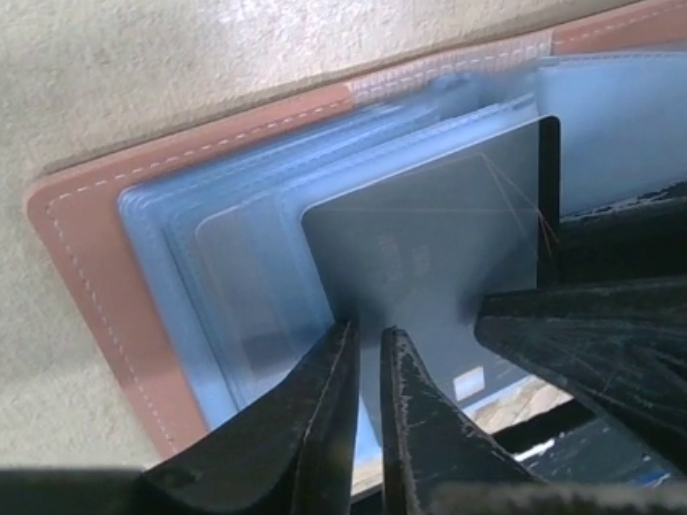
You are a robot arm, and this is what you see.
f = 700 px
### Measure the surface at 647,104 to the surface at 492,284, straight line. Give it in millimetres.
Roughly 53 mm in a straight line.

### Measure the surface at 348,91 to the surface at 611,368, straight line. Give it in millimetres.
Roughly 78 mm in a straight line.

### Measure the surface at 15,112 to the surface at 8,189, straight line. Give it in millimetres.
Roughly 14 mm in a straight line.

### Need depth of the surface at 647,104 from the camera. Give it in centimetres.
Approximately 14.6 cm.

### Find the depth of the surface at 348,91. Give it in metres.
Close to 0.130 m.

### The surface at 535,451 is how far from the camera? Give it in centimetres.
24.0 cm or so.

